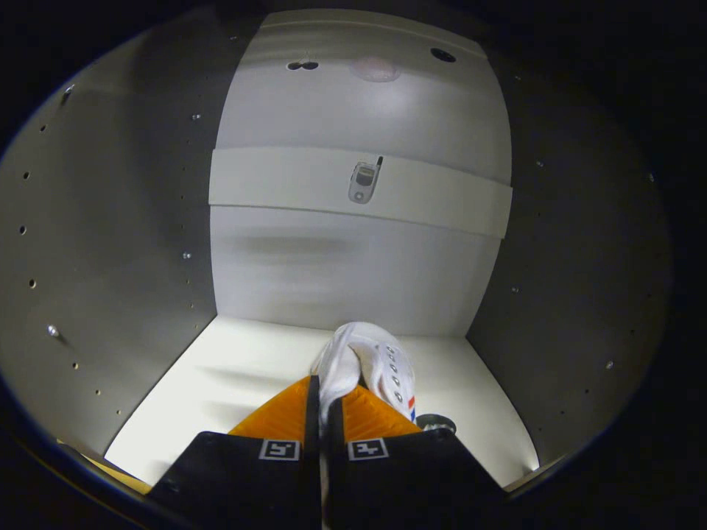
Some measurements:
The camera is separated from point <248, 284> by 0.262 m.
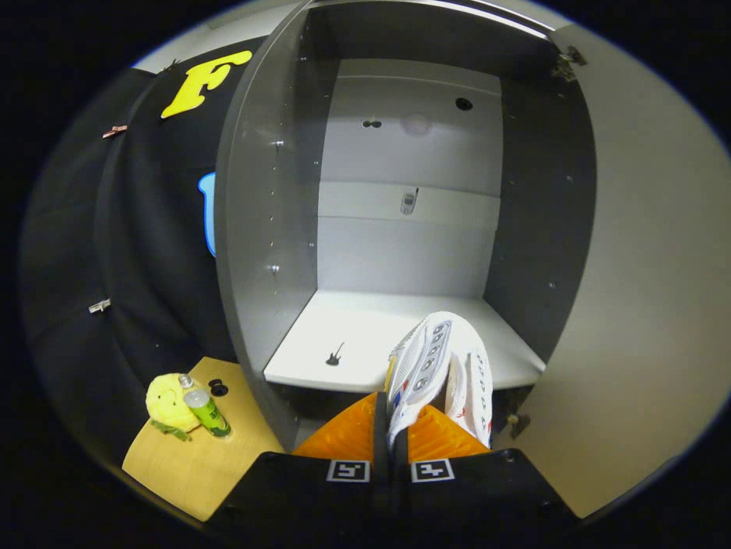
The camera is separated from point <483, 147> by 0.405 m.
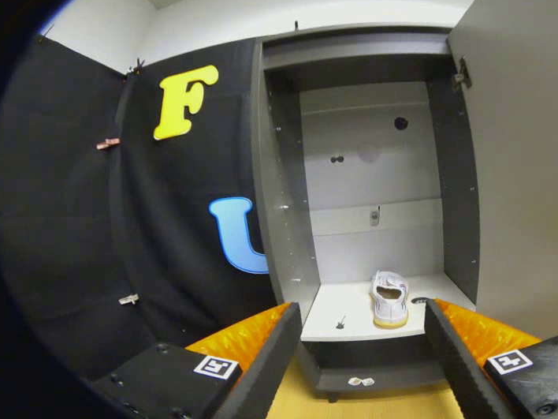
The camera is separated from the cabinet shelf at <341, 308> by 0.509 m.
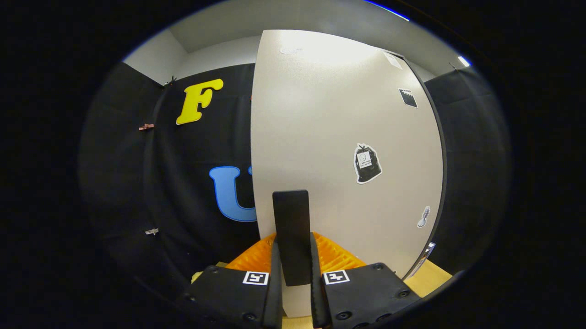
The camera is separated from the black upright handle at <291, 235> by 0.128 m.
